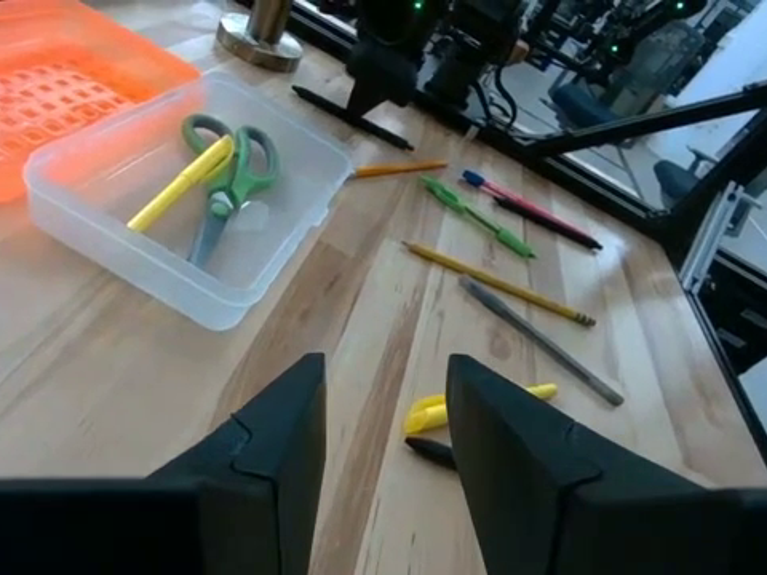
- To turn away from the yellow marker located at (203,168), should the wrist camera pan left or right?
- right
- If the hand sits mid-frame, which side of it, right or left, has more room to spare because of the yellow marker located at (203,168)?
- right
